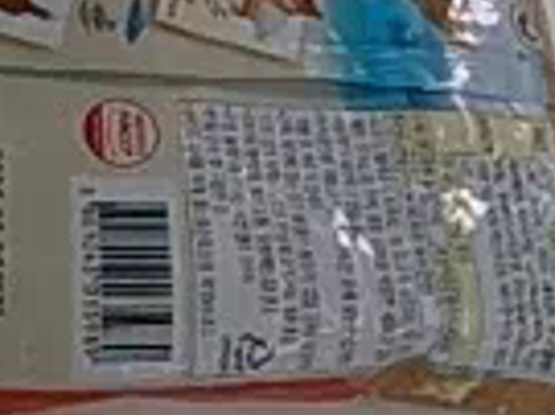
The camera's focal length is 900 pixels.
Along the viewing direction, how far away is the spot at (158, 285), in mm? Depth: 172 mm.
So how far away from us is the spot at (335, 100) in this picture, in mm? About 203 mm.
How far back from the lens is the spot at (219, 195), in mm? It's 182 mm away.
how far away is the spot at (528, 367) from the camera in this shot
(in mm) It's 201 mm away.
Estimate depth: the spot at (372, 318). (in mm) Around 185 mm.
How far back from the lens is the spot at (166, 223), in mm? Its depth is about 176 mm.
Find the depth of the spot at (330, 199). (in mm) Approximately 192 mm.
